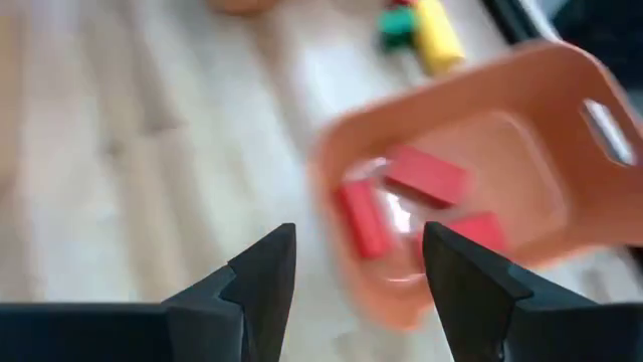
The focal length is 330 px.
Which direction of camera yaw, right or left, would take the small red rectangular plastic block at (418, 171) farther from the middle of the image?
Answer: left
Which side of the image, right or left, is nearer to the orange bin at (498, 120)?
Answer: right
